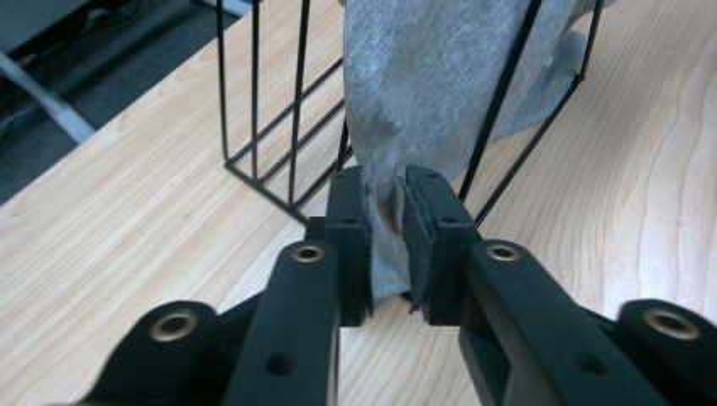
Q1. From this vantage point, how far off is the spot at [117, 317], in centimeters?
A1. 20.6 centimeters

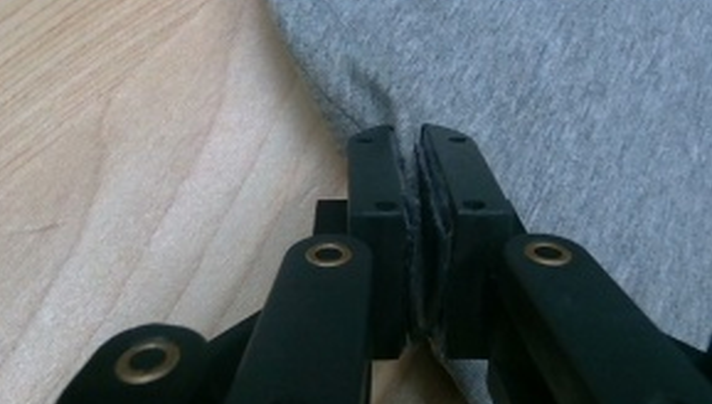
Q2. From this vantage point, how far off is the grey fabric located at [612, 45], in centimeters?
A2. 11.5 centimeters

